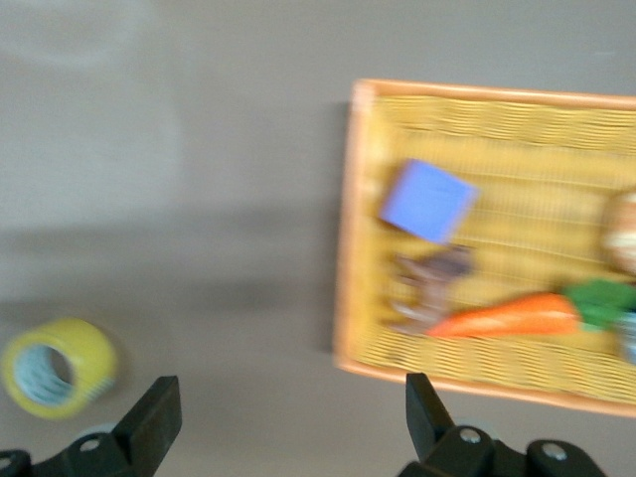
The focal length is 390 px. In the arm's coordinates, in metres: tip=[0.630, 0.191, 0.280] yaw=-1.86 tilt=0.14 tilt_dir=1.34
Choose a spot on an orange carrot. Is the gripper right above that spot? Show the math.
Orange carrot: pixel (511, 316)
Going straight down, the gripper lands at: (343, 261)
Error right in the image ≈ 0.176 m
Error up in the image ≈ -0.051 m
Image right, in the arm's axes = (cos(yaw), sin(yaw)) = (cos(-1.86), sin(-1.86)) = (-0.285, -0.958)
Image up, in the arm's axes = (-sin(yaw), cos(yaw)) = (0.958, -0.285)
Move = error right · image right + error up · image up = 0.176 · (-0.285, -0.958) + (-0.051) · (0.958, -0.285) = (-0.099, -0.154) m
New position = tip + move = (0.630, 0.191) + (-0.099, -0.154) = (0.531, 0.037) m
Distance to move = √((-0.099)² + (-0.154)²) = 0.183 m
Lined up (within 0.02 m)? 0.183 ≥ 0.02, so no
